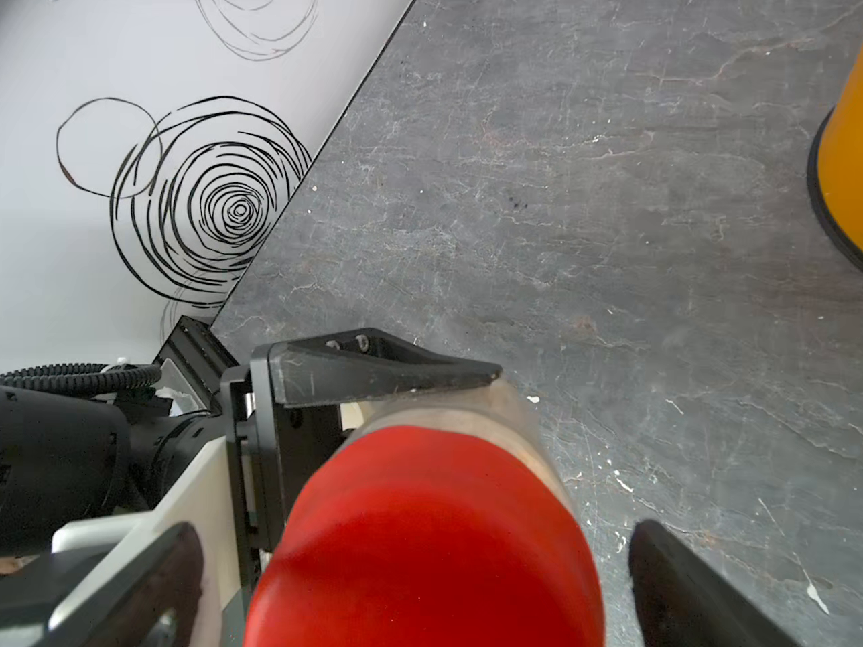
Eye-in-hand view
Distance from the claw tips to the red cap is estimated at 0.9 inches.
